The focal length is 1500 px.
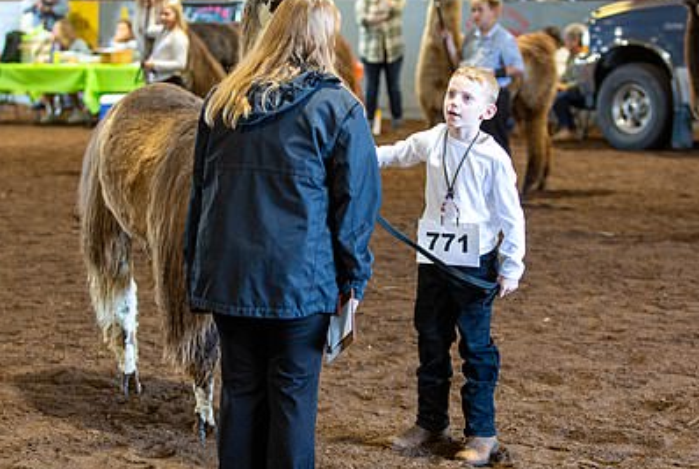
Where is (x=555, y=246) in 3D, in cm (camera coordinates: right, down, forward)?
(143, 9, 1041)

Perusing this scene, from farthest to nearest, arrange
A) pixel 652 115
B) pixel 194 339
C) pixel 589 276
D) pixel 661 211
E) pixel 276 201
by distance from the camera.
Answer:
pixel 652 115, pixel 661 211, pixel 589 276, pixel 194 339, pixel 276 201

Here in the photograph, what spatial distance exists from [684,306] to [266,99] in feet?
15.4

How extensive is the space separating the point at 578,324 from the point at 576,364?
3.09ft

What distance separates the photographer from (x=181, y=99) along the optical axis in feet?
20.5

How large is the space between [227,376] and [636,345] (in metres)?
3.40

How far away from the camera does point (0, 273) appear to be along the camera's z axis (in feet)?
29.9

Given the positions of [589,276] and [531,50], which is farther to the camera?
[531,50]

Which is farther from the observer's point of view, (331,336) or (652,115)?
(652,115)

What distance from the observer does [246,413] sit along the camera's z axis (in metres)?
4.42

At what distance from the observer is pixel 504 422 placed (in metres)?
5.88

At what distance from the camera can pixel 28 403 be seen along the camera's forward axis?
20.0 feet

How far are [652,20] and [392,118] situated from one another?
4142mm

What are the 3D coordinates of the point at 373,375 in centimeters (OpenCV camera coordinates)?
(11, 63, 667)

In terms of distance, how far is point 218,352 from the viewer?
5.39 meters

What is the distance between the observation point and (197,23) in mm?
15387

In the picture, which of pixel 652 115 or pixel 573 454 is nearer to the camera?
pixel 573 454

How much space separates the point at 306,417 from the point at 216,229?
0.61 meters

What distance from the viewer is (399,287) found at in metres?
8.88

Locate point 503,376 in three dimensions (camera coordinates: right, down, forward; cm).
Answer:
(68, 63, 663)

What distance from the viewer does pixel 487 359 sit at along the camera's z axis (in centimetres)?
533

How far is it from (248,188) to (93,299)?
2219 mm

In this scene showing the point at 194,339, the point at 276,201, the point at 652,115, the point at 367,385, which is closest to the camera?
the point at 276,201
